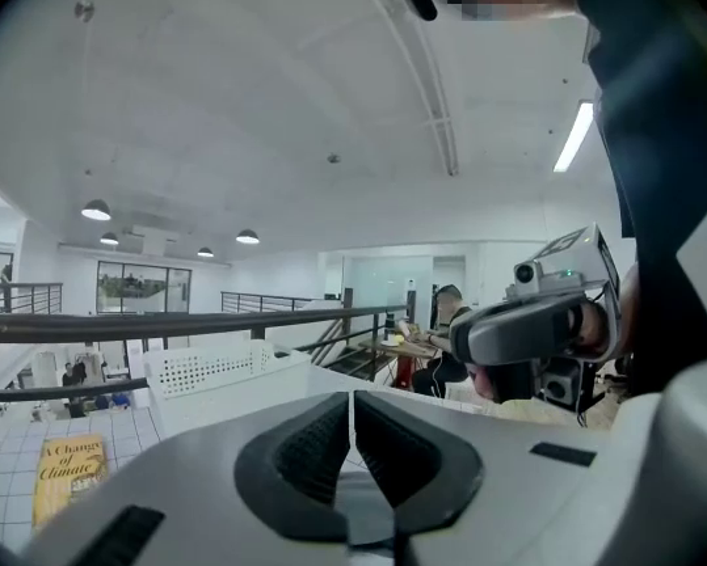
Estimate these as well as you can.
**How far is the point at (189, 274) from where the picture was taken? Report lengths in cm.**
It's about 602 cm away.

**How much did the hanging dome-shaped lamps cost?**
I can't tell from the photo what the lamps cost.

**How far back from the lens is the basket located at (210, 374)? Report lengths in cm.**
The basket located at (210, 374) sits about 45 cm away.

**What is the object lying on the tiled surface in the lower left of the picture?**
It is a book with a yellow-orange cover.

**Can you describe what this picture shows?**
It is a wide-angle view from a gripper in a bright white indoor space with railings, hanging lamps, a person seated at a table, and another hand-held device with cameras on the right.

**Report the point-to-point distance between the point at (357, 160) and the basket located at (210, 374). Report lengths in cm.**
Close to 386 cm.

